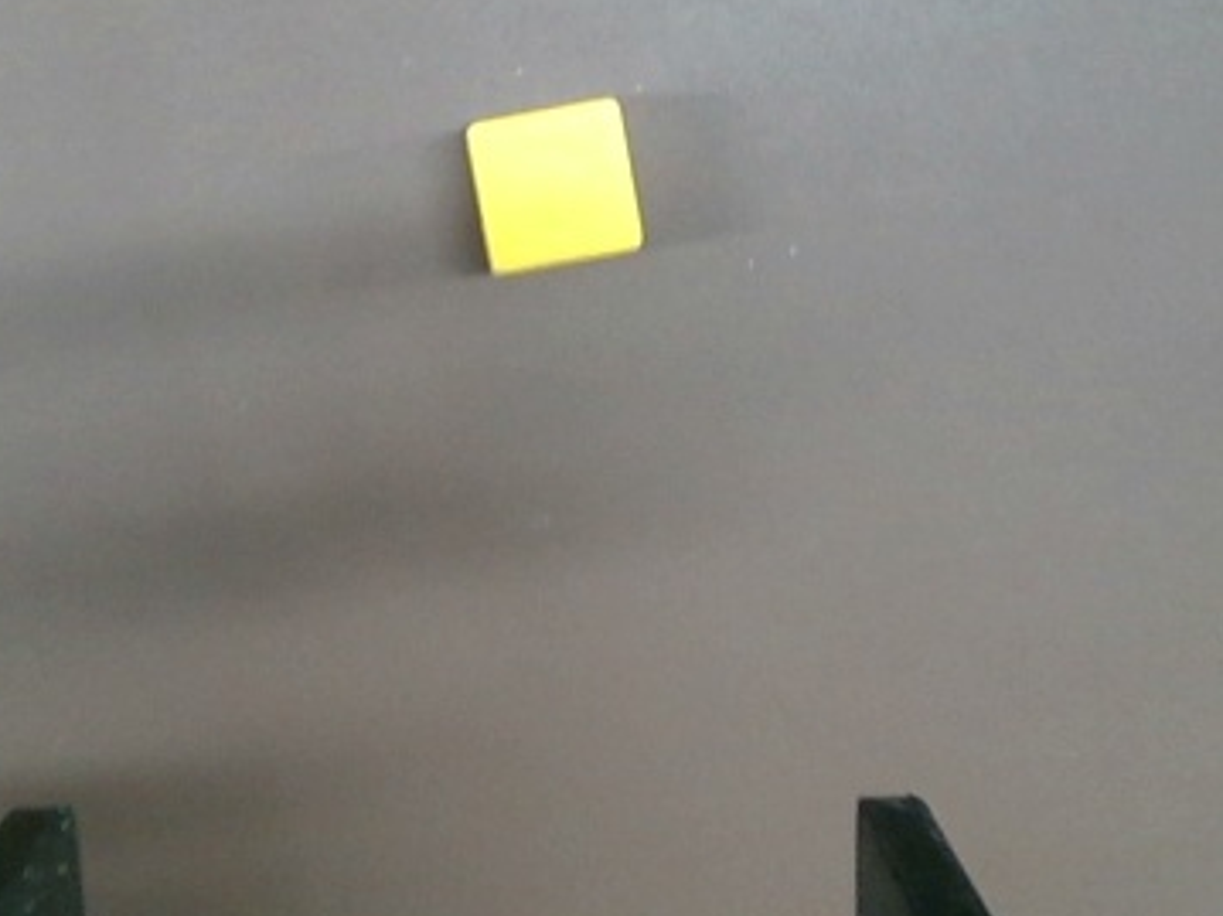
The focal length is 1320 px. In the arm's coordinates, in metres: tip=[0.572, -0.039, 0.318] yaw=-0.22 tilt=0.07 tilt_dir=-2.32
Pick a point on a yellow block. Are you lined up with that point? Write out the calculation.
Yellow block: pixel (553, 168)
Going straight down, the gripper lands at: (550, 352)
Gap right in the picture ≈ 0.003 m
Gap up in the picture ≈ 0.068 m
Picture right, in the arm's axes = (cos(yaw), sin(yaw)) = (cos(-0.22), sin(-0.22)) = (0.976, -0.218)
Picture up, in the arm's axes = (-sin(yaw), cos(yaw)) = (0.218, 0.976)
Move = gap right · picture right + gap up · picture up = 0.003 · (0.976, -0.218) + 0.068 · (0.218, 0.976) = (0.018, 0.066) m
Goal = tip + move = (0.572, -0.039) + (0.018, 0.066) = (0.590, 0.027) m
Length of the move = √(0.018² + 0.066²) = 0.068 m
Lined up (within 0.02 m)? 0.068 ≥ 0.02, so no
